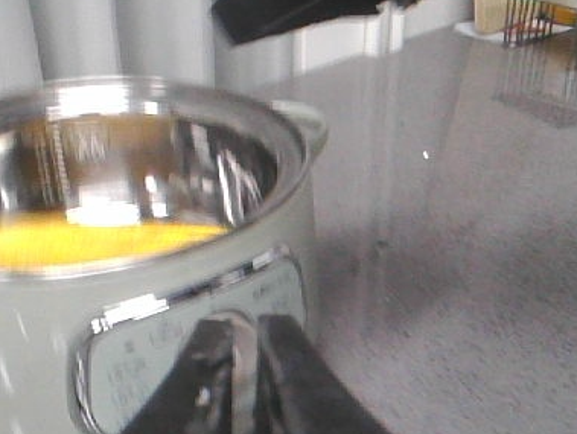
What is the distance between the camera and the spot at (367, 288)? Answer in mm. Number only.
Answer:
539
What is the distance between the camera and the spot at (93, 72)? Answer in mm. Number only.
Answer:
753
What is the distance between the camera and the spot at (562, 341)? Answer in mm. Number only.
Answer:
490
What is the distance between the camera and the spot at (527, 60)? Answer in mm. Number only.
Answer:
993
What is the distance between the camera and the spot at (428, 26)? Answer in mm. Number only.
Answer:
1090
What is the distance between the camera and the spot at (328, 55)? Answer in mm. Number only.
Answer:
942
